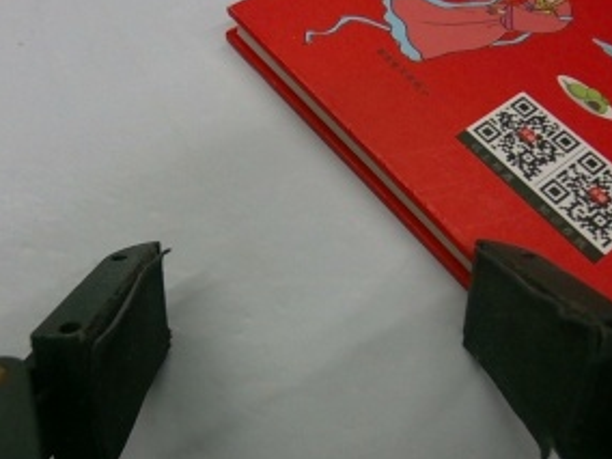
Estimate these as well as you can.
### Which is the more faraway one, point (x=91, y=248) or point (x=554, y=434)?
point (x=91, y=248)

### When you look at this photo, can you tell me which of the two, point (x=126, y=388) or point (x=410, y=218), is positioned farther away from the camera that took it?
point (x=410, y=218)

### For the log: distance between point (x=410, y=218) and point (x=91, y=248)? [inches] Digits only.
3.1

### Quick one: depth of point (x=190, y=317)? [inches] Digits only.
4.2

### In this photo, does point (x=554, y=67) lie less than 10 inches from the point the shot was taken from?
Yes

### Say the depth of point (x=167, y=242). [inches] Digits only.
4.5

